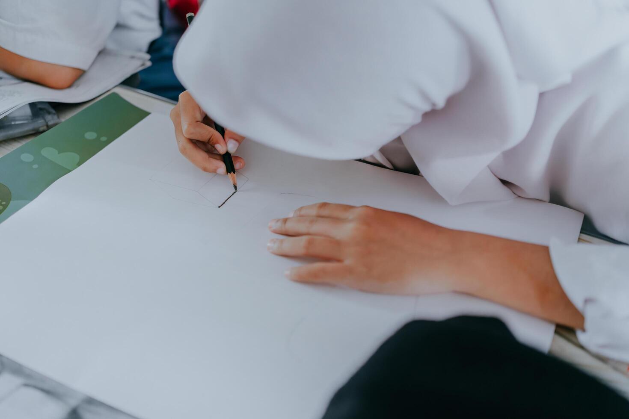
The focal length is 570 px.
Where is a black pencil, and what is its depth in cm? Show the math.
Location: (222, 132)
Opposite edges: (188, 13), (235, 190)
Size in pixels = sqrt((235 - 188)^2 + (190 - 13)^2) = 183 px
Real size: about 14.5 cm
Depth = focal length * real size / size in pixels = 570 * 14.5 / 183 = 45.2 cm
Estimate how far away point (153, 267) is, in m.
0.392
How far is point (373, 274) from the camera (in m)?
0.379
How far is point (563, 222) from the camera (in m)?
0.412
